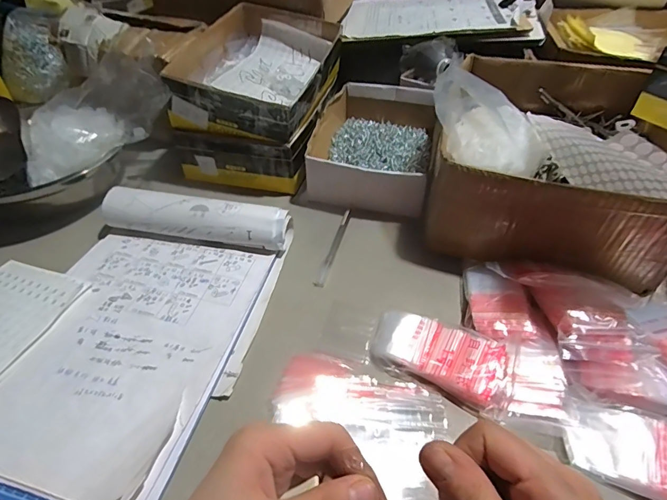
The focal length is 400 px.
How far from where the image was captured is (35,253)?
1.648ft

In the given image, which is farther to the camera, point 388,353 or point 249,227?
point 249,227

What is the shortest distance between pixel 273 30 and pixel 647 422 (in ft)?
2.315

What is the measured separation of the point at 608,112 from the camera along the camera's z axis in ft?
1.997

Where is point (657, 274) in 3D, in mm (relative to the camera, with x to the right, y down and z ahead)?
(331, 25, 411)

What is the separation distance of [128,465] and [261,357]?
5.13 inches

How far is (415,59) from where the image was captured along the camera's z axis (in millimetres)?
681

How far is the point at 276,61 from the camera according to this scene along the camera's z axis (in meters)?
0.657

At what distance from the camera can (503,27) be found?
68.0 centimetres

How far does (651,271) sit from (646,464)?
19.9 centimetres

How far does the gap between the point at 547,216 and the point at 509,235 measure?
0.043m

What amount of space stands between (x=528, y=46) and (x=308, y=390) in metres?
0.678

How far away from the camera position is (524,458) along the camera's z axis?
0.201 meters

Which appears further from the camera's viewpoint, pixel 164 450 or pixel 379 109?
pixel 379 109

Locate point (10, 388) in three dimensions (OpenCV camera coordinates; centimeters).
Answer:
(-28.5, 12.2, 35.5)

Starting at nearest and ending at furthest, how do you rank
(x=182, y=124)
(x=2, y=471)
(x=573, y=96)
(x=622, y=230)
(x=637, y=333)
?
(x=2, y=471) → (x=637, y=333) → (x=622, y=230) → (x=182, y=124) → (x=573, y=96)

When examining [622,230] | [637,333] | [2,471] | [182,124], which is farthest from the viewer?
[182,124]

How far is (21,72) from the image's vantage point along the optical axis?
0.731m

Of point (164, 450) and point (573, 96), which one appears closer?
point (164, 450)

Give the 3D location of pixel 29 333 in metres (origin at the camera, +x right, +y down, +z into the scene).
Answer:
(-0.296, 0.081, 0.392)

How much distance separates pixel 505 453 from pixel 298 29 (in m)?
0.670

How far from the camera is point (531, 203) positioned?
394 millimetres

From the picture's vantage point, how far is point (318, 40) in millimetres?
655
